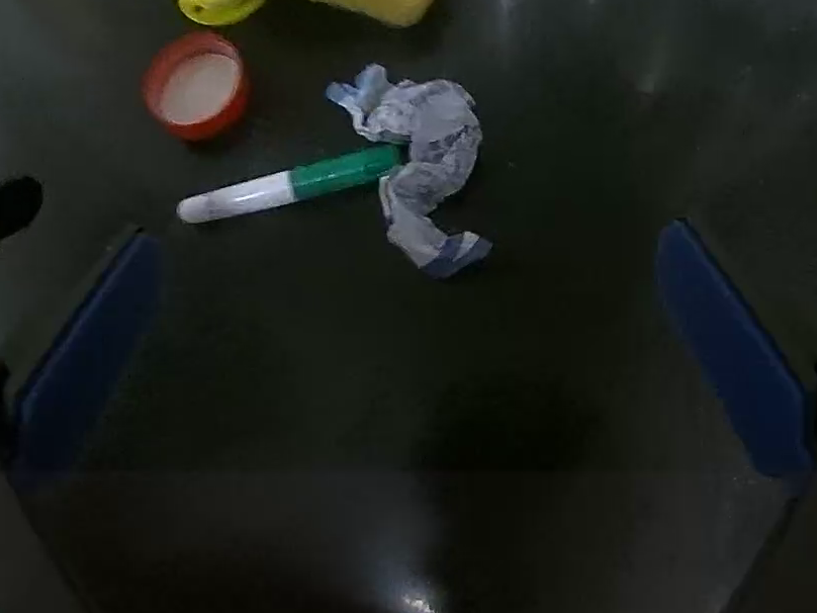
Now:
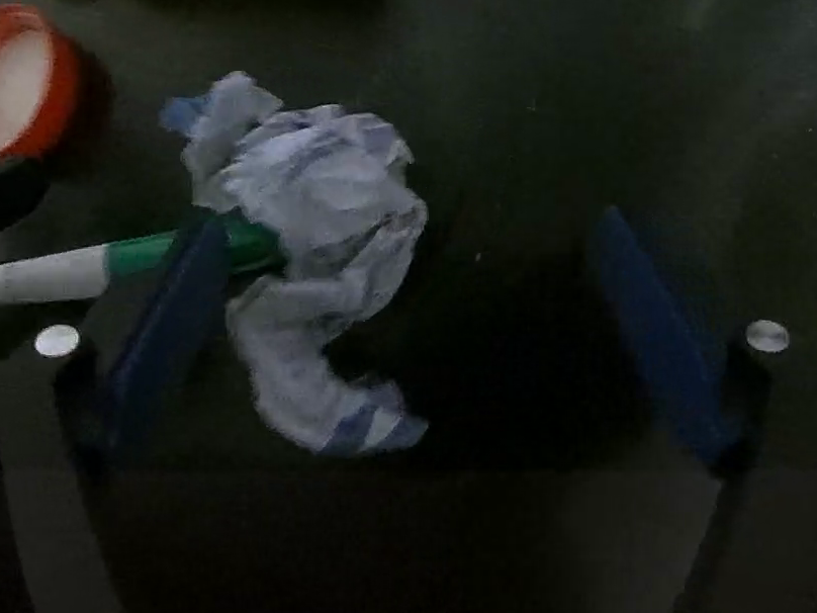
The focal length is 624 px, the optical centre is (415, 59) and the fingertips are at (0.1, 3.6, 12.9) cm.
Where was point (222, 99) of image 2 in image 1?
[369, 78]
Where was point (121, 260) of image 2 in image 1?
[300, 179]
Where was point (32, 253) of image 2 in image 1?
[228, 183]
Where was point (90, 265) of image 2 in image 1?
[278, 185]
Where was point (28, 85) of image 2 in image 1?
[217, 84]
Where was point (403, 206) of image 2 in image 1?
[473, 122]
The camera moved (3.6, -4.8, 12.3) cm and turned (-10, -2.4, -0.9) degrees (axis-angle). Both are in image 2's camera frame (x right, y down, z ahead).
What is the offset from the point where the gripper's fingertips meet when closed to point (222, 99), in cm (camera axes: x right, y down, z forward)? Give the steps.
Same point in image 1: (369, 78)
Lens distortion: small
With the camera's turn undone = (369, 78) rotated by (10, 2.4, 0.9) degrees = (396, -32)
Disparity in x = 396 − 222 = 174 px
Pixels from centre = 396 − 415 = -19 px
Depth = (focal length × move right − pixels from centre × move ahead) / disparity = (624 × 3.6 − (-19) × 12.3) / 174 = (2246.4 − (-233.7)) / 174 = 2480.1 / 174 = 14.3 cm
Right of the camera ≈ -4.6 cm
Down from the camera ≈ 0.9 cm
Offset = (right, down, depth) − fingertips = (-4.6, 0.9, 14.3) − (0.1, 3.6, 12.9) = (-4.7, -2.7, 1.4) cm
Would the fingertips close on that exact spot? no
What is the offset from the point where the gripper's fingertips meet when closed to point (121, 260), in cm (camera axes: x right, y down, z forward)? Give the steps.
Same point in image 1: (300, 179)
Lens distortion: too large to triangulate
Depth by eye ≈ 13.9 cm
Right of the camera ≈ -7.4 cm
Down from the camera ≈ 5.1 cm
Offset = (right, down, depth) − fingertips = (-7.4, 5.1, 13.9) − (0.1, 3.6, 12.9) = (-7.5, 1.5, 1.0) cm
Would the fingertips close on that exact spot? no
